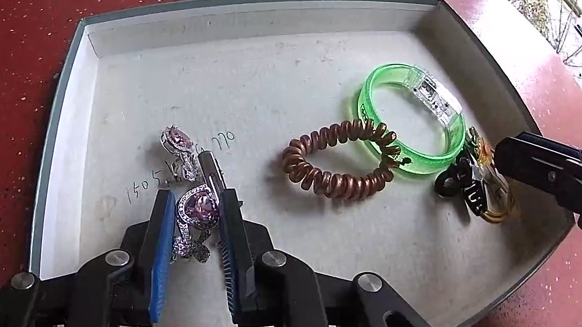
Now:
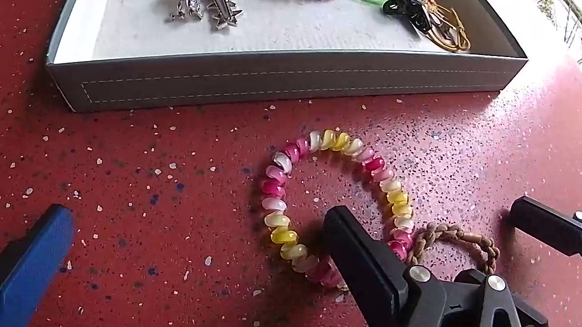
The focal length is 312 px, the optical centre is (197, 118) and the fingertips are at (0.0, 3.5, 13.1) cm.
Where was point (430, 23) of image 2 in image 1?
[486, 197]
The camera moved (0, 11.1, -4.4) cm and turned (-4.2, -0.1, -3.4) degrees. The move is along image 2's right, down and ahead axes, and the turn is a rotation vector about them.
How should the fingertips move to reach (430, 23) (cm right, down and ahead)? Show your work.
In image 1: (486, 197)
Lens distortion: too large to triangulate
Depth by eye ≈ 15.7 cm
Right of the camera ≈ 15.4 cm
Down from the camera ≈ -6.3 cm
Offset = (right, down, depth) - fingertips = (15.4, -6.3, 15.7) - (0.0, 3.5, 13.1) = (15.4, -9.8, 2.6) cm
Between the fingers? no
